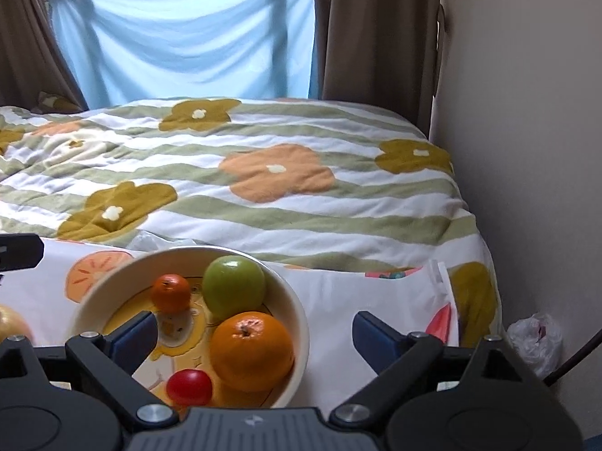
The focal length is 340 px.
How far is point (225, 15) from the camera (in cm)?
123.3
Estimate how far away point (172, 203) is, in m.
0.73
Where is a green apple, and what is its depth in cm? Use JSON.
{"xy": [233, 287], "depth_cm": 26.2}
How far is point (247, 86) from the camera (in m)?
1.43
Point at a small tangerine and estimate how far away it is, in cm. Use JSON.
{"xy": [171, 293], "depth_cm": 27.8}
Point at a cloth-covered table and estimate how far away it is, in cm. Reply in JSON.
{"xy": [361, 288], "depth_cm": 31.2}
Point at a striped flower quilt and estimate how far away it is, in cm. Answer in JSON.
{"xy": [248, 175], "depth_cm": 80.1}
